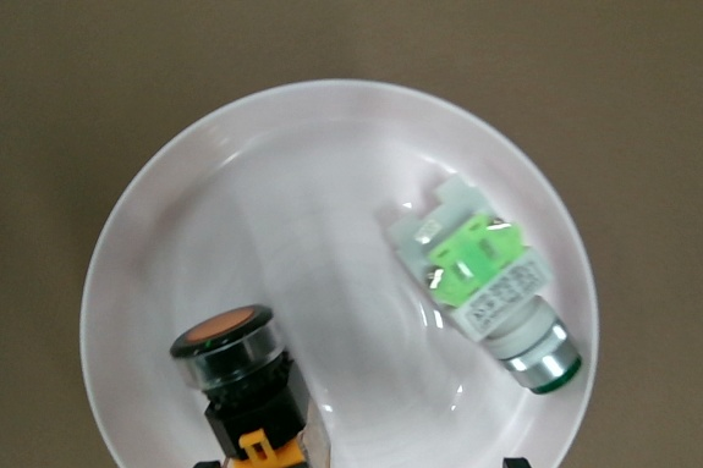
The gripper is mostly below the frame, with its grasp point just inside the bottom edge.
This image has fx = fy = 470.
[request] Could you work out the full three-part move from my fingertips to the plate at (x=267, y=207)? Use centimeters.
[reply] 3.6 centimeters left, 9.1 centimeters up, 2.4 centimeters forward
